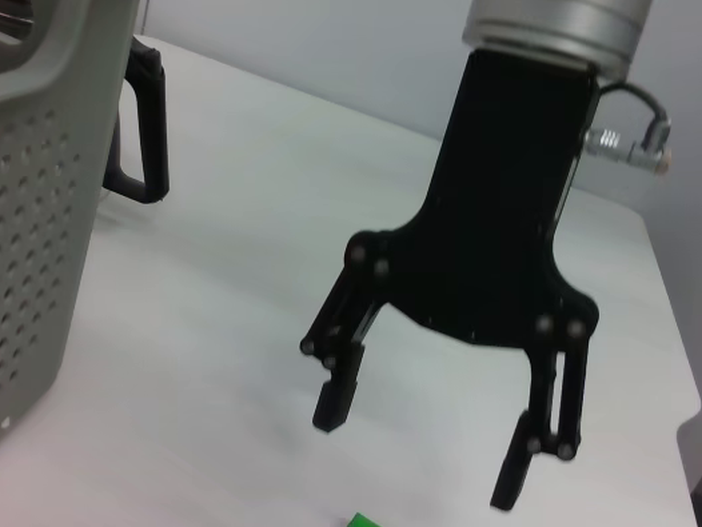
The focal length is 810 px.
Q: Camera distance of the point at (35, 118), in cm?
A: Approximately 24.1 cm.
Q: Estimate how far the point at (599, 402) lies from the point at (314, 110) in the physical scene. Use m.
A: Approximately 0.467 m.
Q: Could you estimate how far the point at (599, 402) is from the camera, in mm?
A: Approximately 488 mm.
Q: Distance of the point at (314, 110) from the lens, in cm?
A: Approximately 84.2 cm.
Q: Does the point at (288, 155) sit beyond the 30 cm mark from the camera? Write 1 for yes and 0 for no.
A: 1
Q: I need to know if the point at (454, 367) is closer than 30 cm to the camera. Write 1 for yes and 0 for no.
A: 0
